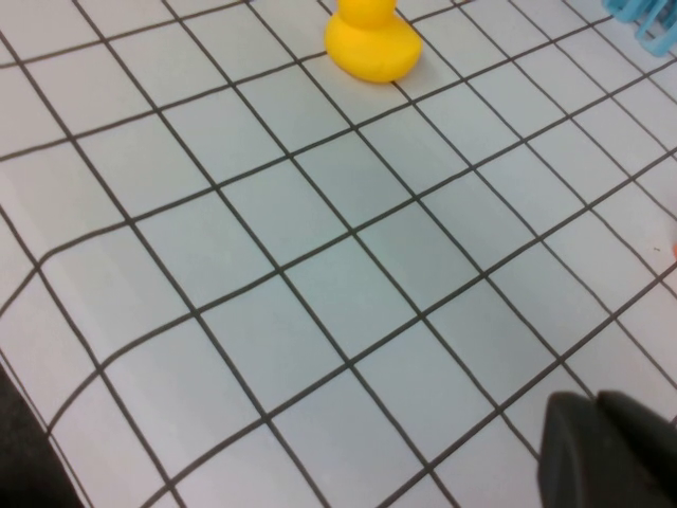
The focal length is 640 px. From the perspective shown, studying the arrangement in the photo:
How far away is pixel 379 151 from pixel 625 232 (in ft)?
0.42

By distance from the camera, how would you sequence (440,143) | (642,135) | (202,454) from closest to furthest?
(202,454) < (440,143) < (642,135)

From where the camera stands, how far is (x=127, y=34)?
305 mm

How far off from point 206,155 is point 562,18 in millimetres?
253

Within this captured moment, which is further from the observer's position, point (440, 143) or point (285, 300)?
point (440, 143)

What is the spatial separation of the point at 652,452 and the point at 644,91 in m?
0.35

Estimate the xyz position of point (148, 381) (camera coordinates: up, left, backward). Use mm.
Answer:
(-42, 64, -225)

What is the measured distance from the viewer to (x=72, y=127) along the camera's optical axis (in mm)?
271

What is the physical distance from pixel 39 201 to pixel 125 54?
0.292ft

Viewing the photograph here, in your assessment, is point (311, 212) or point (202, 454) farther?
point (311, 212)

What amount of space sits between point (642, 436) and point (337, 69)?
0.878 ft

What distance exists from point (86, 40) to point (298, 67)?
100mm

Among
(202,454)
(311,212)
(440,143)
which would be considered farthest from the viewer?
(440,143)

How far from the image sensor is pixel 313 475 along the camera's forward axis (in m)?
0.22

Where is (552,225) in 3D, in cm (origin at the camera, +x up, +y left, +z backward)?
(1.7, -10.7, -30.9)

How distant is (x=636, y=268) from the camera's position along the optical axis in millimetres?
308

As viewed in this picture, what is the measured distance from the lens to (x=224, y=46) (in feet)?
1.04

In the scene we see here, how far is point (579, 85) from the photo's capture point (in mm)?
369

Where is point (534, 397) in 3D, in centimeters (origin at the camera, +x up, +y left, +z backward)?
(-5.5, -8.2, -25.9)

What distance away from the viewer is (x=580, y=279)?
0.30 metres

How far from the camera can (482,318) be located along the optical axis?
27.2 centimetres

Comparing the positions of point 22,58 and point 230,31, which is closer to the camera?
point 22,58

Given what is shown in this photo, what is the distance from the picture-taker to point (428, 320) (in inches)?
10.46
